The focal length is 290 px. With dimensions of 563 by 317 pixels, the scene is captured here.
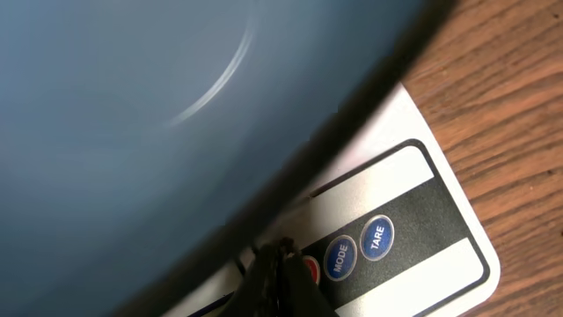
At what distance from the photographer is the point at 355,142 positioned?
0.10m

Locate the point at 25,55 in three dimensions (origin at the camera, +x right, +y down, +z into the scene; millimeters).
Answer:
(-103, -42, 114)

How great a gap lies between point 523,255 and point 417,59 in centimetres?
8.9

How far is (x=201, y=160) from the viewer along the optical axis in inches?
4.21

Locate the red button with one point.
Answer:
(313, 269)

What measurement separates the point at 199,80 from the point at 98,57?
4.2cm

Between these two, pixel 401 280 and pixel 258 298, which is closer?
pixel 258 298

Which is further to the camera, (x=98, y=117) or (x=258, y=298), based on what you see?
(x=98, y=117)

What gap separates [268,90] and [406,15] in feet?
0.23

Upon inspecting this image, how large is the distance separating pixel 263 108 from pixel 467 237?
0.09 m

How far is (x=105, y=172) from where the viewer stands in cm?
10.9

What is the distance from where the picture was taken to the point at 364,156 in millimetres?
98

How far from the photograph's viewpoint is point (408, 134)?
9.8cm

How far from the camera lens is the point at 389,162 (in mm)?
97

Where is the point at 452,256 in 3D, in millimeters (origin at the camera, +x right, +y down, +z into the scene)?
(58, 33, 97)

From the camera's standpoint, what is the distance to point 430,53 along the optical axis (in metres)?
0.12

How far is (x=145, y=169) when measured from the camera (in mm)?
108
